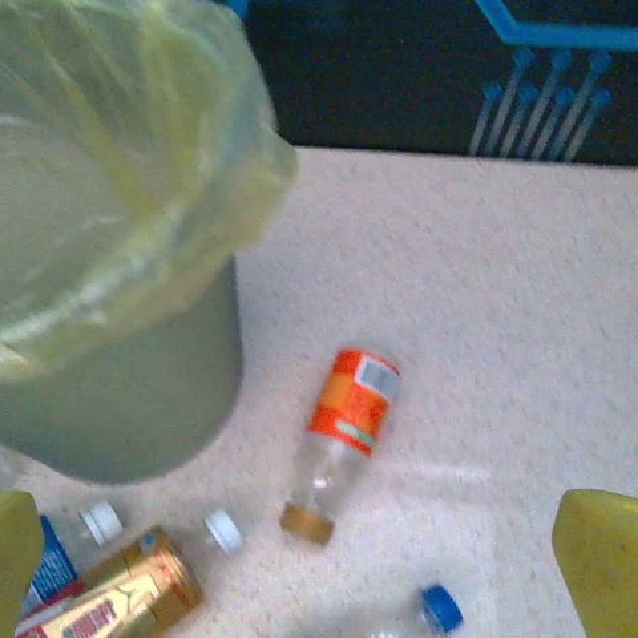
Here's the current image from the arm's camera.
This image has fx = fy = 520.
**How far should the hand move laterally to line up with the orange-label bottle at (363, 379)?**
Right: 5.7 cm

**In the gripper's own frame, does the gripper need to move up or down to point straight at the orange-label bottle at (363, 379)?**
Down

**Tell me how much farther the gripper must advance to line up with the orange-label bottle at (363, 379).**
28.1 cm

